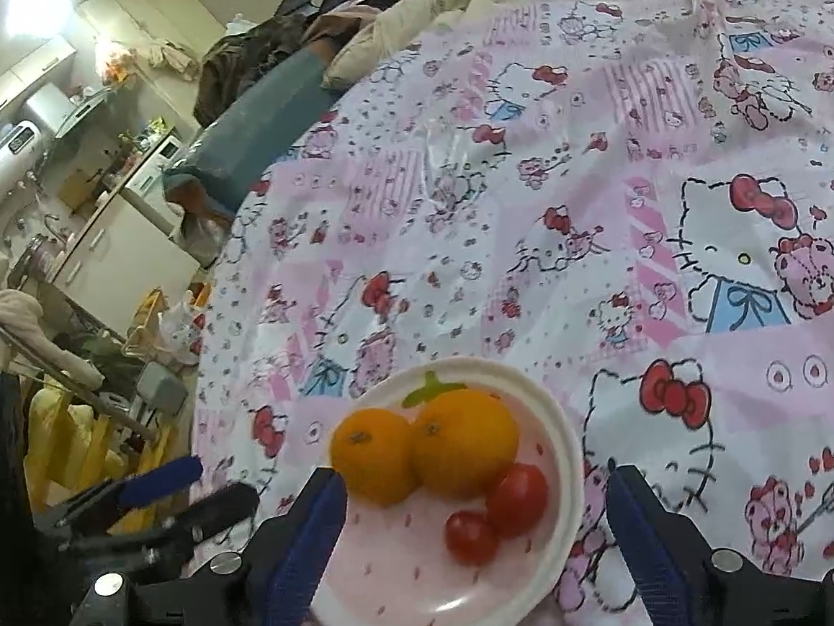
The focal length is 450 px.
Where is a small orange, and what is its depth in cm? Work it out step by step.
Location: (371, 446)
Edges: (368, 407), (377, 504)
Apparent span = √((377 - 368)² + (504 - 407)²) = 97 px
Actual span ≈ 6.1 cm
Depth = focal length × actual span / apparent span = 450 × 6.1 / 97 = 28.3 cm
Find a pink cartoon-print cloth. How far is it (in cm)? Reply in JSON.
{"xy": [767, 229], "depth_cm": 23.2}
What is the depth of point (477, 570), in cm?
23.4
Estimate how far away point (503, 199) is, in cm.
36.9
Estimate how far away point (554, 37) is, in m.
0.487
